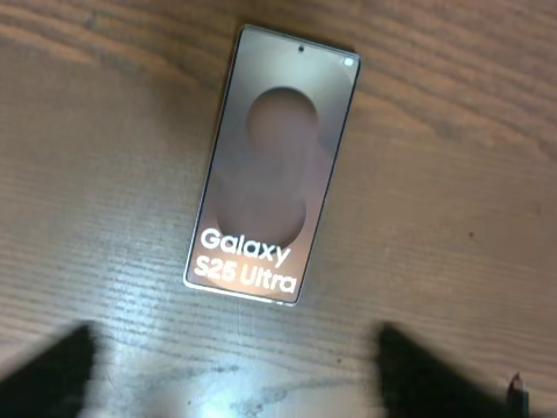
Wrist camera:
Operator: In which lateral direction, left or right, does the phone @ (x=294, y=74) sit relative to the gripper?
Robot: Hmm, right.
Operator: 0.1 meters forward along the gripper axis — would that still leave it short of the phone? (yes/no)
Robot: Yes.
